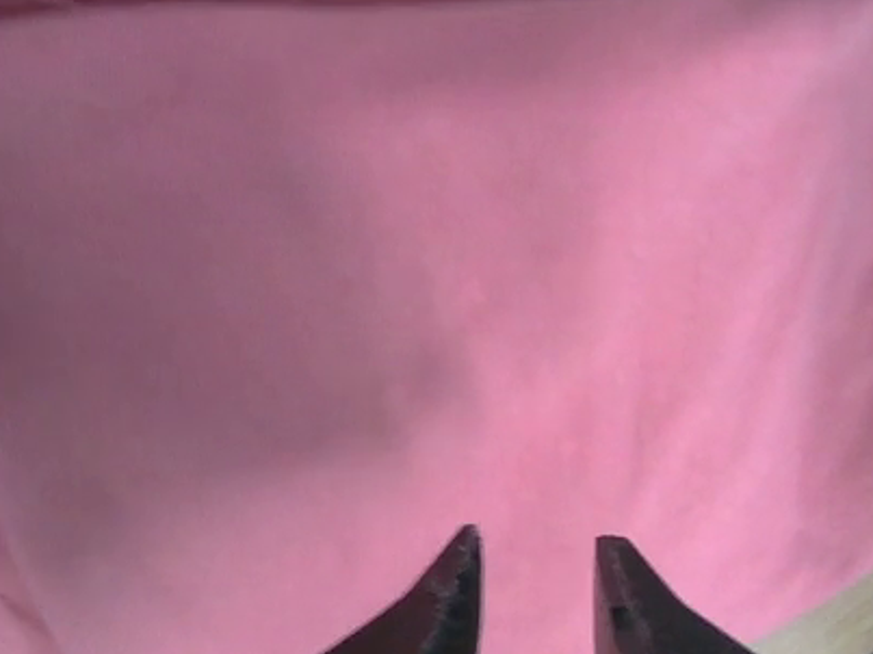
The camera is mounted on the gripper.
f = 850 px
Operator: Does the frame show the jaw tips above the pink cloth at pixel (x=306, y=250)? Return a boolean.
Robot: false
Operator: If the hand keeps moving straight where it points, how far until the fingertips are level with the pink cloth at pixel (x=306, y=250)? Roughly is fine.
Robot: 33 mm
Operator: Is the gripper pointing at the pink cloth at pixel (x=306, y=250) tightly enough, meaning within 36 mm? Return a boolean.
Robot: false
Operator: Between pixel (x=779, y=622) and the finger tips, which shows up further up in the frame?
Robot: the finger tips
